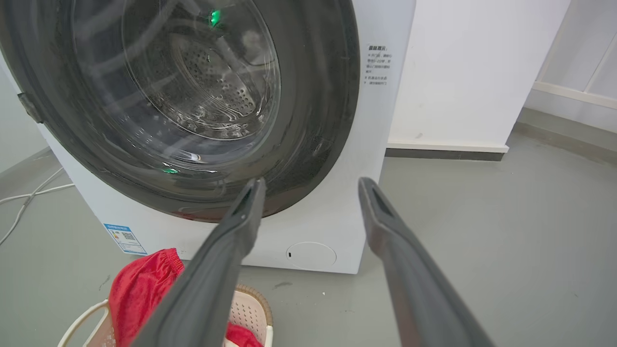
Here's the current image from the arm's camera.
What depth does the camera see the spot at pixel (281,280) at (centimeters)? 58.2 centimeters.
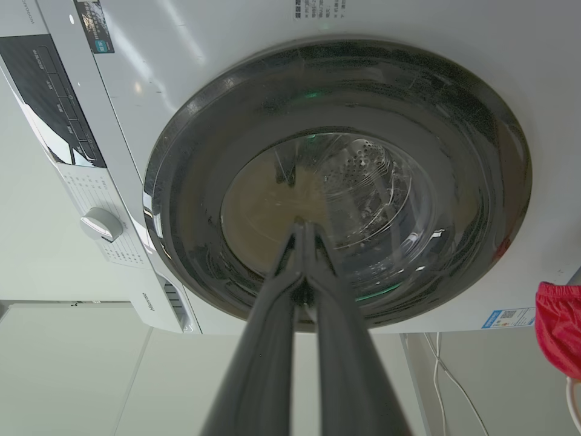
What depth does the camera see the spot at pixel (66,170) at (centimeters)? 42.4 centimeters.
